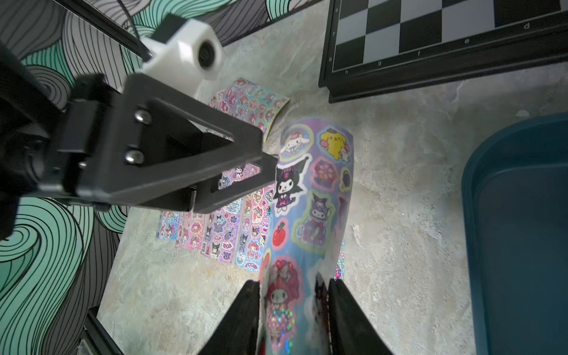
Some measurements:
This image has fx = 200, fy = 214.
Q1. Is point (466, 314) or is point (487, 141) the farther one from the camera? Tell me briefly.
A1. My answer is point (466, 314).

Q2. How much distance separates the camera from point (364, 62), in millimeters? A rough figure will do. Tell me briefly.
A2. I'd say 242 mm.

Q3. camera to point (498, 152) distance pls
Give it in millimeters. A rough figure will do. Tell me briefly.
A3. Around 160 mm.

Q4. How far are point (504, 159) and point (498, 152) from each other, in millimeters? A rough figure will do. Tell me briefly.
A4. Close to 22 mm.

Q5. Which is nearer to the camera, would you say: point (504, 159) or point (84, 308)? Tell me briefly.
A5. Point (504, 159) is the nearer one.

